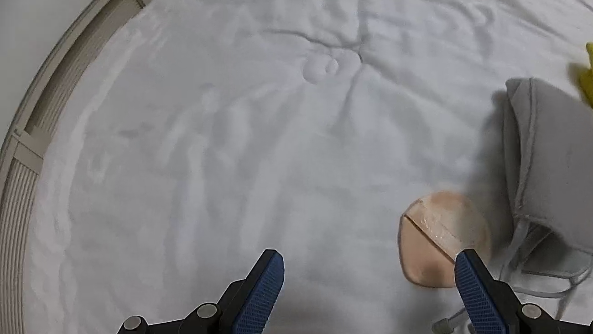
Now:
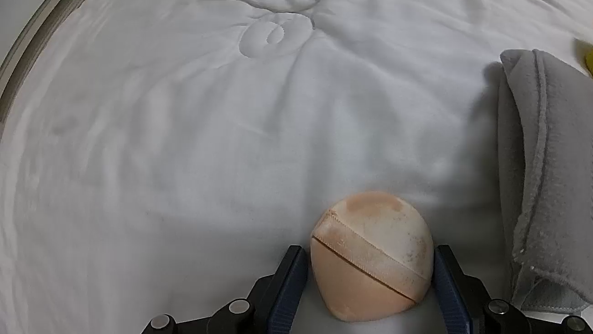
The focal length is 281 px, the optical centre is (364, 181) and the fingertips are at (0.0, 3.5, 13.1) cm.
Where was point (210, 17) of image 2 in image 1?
[274, 48]
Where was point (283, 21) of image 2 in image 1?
[336, 55]
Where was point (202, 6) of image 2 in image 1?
[265, 37]
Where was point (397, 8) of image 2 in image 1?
[425, 47]
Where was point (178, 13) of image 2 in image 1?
[242, 41]
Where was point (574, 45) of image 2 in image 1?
[569, 69]
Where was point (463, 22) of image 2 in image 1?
[476, 55]
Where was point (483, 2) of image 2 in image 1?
[493, 37]
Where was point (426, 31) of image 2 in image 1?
[447, 64]
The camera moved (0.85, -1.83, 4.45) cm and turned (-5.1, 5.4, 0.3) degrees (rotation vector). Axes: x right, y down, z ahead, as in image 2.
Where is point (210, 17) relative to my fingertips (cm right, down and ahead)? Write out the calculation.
Match in image 1: (274, 48)
Lens distortion: too large to triangulate
Depth by eye ≈ 14.2 cm
Right of the camera ≈ -10.3 cm
Down from the camera ≈ -10.9 cm
From the fingertips = (right, down, depth) - fingertips = (-10.3, -10.9, 14.2) - (0.0, 3.5, 13.1) = (-10.3, -14.4, 1.1) cm
Would the fingertips close on that exact spot? no
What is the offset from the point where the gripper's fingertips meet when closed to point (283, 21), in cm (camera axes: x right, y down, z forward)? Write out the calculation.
Match in image 1: (336, 55)
Lens distortion: too large to triangulate
Depth by eye ≈ 13.8 cm
Right of the camera ≈ -4.7 cm
Down from the camera ≈ -9.3 cm
From the fingertips = (right, down, depth) - fingertips = (-4.7, -9.3, 13.8) - (0.0, 3.5, 13.1) = (-4.7, -12.8, 0.7) cm
Would the fingertips close on that exact spot? no
